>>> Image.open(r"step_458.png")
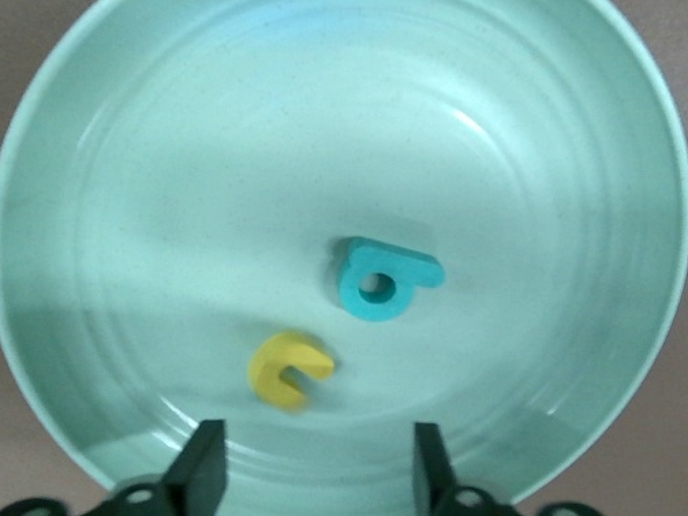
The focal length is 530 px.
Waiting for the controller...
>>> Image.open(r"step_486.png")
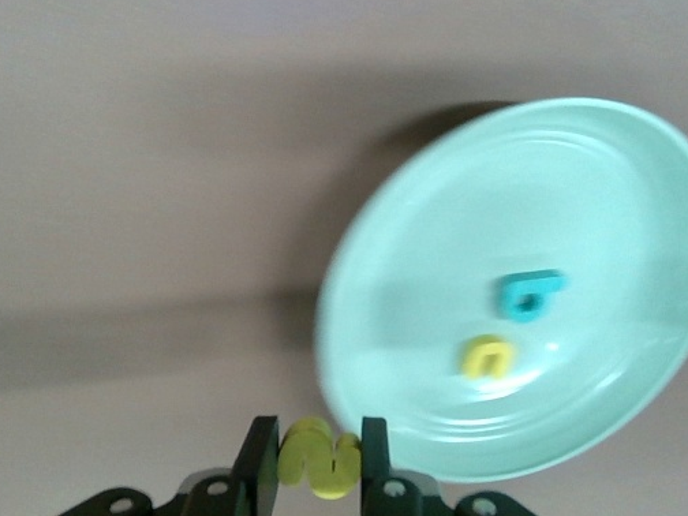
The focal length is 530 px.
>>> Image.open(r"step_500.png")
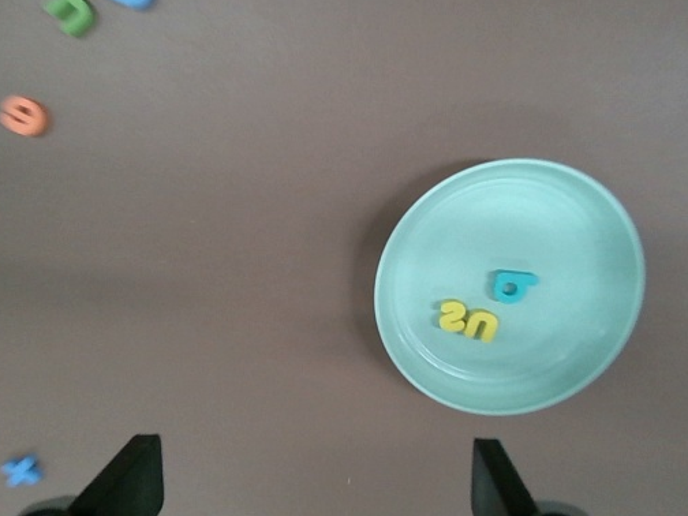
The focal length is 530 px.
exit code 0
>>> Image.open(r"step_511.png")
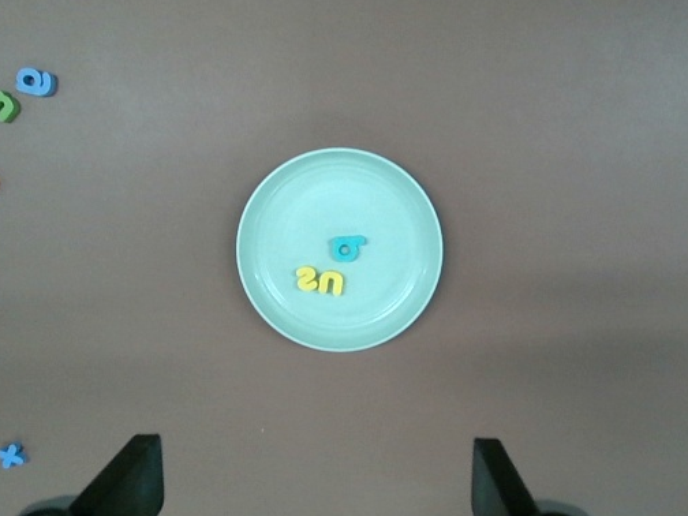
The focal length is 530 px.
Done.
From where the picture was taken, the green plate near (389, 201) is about 0.515 metres away.
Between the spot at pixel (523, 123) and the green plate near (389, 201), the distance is 0.150 metres.
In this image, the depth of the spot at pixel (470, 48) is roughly 0.497 metres.
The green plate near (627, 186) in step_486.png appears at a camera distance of 0.241 metres.
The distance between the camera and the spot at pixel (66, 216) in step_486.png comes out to 0.209 metres.
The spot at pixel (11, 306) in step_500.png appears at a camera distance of 0.419 metres.
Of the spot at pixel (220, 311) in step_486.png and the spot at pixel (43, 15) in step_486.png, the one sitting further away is the spot at pixel (220, 311) in step_486.png.
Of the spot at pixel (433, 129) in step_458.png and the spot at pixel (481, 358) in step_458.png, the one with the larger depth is the spot at pixel (481, 358) in step_458.png.
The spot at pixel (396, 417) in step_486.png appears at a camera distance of 0.268 metres.
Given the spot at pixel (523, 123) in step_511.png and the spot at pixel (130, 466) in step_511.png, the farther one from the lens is the spot at pixel (523, 123) in step_511.png.
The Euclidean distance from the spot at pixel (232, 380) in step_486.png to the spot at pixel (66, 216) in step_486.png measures 0.104 metres.
